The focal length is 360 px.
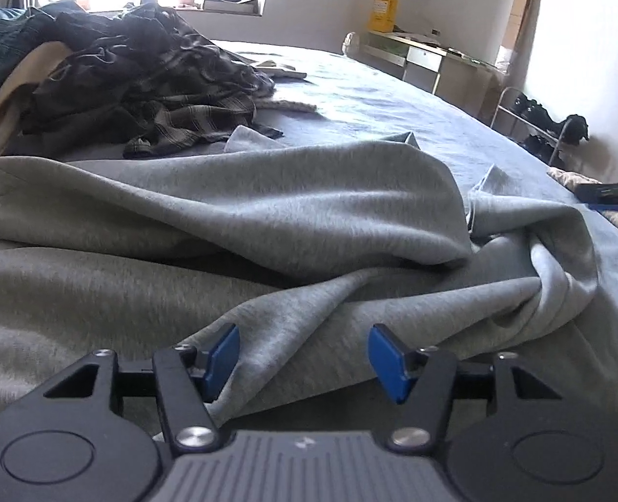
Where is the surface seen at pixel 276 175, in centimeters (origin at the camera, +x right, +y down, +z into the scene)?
(-2.5, -5.8, 27.4)

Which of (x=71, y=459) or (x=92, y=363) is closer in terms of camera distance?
(x=71, y=459)

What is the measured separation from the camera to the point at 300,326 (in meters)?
0.171

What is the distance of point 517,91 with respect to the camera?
1.607 m

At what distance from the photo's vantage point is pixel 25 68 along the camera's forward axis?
353 millimetres

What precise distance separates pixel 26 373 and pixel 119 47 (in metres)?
0.447

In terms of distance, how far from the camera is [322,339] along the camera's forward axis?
18.1 cm

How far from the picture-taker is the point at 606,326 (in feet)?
0.915

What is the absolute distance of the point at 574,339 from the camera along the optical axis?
25.6 centimetres

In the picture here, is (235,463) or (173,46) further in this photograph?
(173,46)

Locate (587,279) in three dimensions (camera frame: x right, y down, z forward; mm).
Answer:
(277, 31, 282)

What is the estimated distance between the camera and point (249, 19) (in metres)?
1.882

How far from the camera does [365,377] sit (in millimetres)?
182

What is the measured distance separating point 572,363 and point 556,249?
0.452 ft

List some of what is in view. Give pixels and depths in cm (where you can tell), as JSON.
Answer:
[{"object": "grey sweatshirt", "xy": [213, 215], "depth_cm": 20.9}, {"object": "bed", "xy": [398, 107]}]

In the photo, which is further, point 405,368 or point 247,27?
point 247,27

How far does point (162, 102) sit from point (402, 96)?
69.3 centimetres

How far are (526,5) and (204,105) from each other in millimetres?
2059
